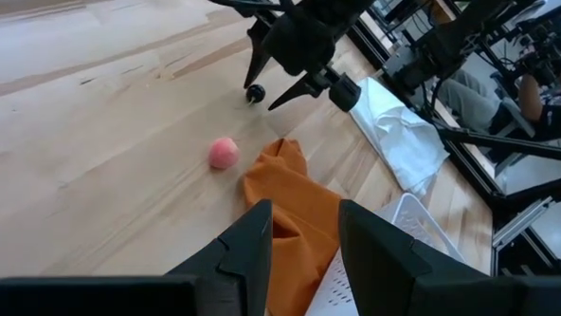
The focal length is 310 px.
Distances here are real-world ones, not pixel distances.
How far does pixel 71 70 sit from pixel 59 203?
0.132 m

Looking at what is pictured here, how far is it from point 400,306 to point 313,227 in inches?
11.63

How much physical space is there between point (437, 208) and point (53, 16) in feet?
2.052

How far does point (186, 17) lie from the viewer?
0.412 metres

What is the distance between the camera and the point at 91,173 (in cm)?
26.2

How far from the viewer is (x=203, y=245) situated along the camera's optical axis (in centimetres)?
29.0

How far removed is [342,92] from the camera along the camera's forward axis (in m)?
0.343

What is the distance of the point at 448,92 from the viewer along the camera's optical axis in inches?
79.07

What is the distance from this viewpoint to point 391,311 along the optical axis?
0.066 metres

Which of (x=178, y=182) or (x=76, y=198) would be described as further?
(x=178, y=182)

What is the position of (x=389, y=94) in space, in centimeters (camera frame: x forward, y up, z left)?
(59.6, 12.3, -21.1)

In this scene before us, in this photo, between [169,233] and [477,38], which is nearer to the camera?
[169,233]

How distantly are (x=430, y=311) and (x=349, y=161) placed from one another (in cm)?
43.1

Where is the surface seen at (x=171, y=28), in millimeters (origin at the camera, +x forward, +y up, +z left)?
(388, 163, 137)

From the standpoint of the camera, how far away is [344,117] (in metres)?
0.523

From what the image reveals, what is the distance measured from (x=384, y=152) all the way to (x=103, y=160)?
42.3 cm

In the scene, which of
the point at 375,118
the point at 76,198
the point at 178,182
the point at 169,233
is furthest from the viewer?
the point at 375,118

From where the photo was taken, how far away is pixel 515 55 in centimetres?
155.6

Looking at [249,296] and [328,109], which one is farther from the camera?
[328,109]

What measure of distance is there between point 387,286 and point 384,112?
1.709 feet

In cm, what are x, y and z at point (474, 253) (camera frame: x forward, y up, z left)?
(57.2, -18.2, -36.8)

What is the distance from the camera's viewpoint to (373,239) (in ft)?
0.245

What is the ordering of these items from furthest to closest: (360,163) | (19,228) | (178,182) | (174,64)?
(360,163), (174,64), (178,182), (19,228)
